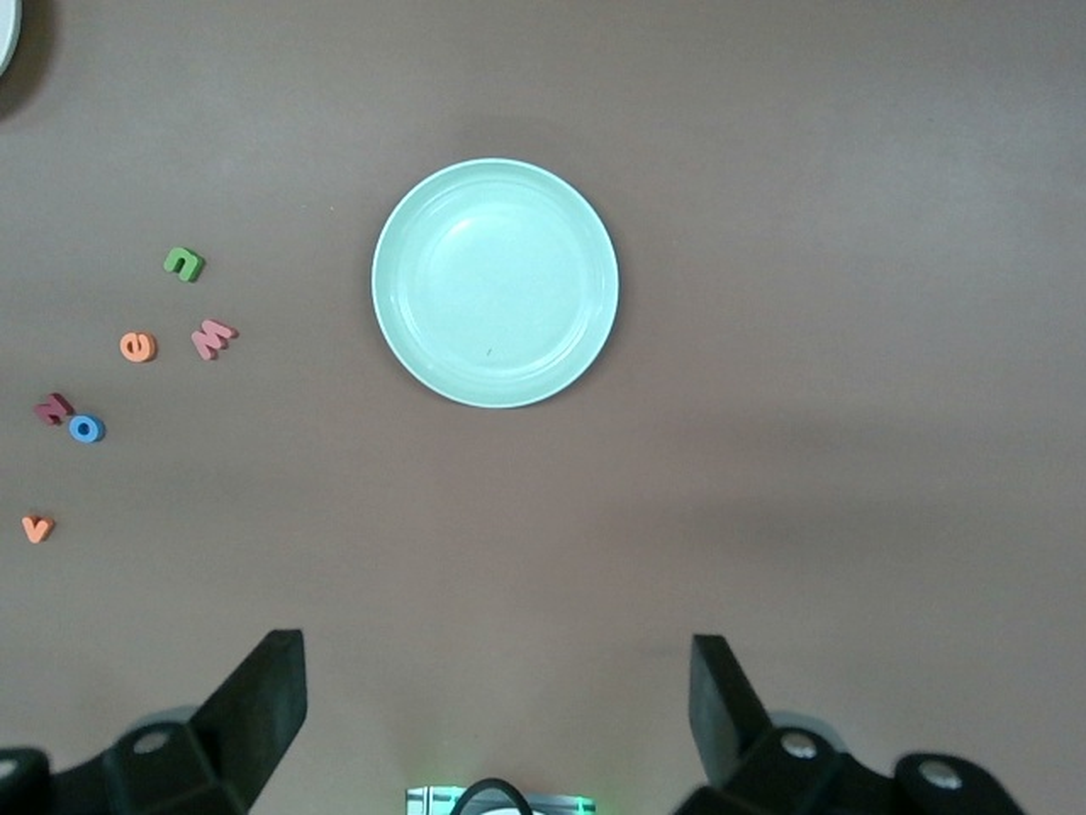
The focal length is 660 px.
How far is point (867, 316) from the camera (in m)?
0.557
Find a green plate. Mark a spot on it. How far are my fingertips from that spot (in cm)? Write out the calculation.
Where the fingertips would meet: pixel (504, 649), depth ≈ 16.4 cm
Green plate: pixel (492, 284), depth ≈ 55.0 cm
Ahead = object depth − fingertip depth = 55.0 − 16.4 = 38.6 cm
Right of the fingertips ≈ -3.5 cm
Down from the fingertips ≈ -16.5 cm
Distance = √(ahead² + right² + down²) = √(38.6² + (-3.5)² + (-16.5)²) = 42.1 cm
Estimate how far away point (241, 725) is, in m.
0.118
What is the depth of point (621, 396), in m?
0.575
